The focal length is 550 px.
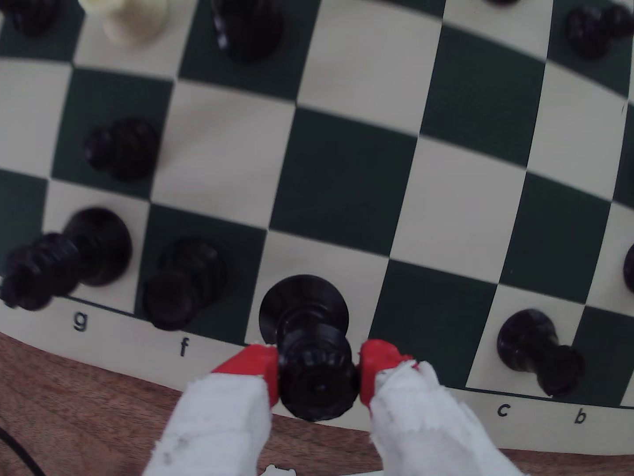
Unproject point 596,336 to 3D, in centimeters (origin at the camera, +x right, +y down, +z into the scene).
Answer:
(10.3, 3.6, 17.3)

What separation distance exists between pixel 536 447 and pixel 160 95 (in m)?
0.184

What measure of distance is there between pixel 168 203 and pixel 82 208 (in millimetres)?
30

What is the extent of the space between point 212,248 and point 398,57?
79mm

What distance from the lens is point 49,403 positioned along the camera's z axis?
0.567ft

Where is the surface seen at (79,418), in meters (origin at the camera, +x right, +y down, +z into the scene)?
(-0.088, 0.066, 0.174)

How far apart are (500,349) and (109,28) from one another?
0.518 ft

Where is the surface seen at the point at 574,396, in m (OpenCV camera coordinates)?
(0.098, 0.060, 0.177)

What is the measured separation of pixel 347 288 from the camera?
166mm

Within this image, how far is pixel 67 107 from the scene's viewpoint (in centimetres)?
15.1

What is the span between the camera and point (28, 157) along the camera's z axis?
154mm

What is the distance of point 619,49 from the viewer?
5.96 inches

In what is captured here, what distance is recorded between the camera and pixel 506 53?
0.152 m

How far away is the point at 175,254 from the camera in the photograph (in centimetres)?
15.4

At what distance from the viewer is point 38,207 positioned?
15.8 centimetres

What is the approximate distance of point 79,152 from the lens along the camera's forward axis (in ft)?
0.507

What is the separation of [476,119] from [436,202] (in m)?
0.029

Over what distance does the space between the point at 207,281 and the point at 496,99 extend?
4.03 inches
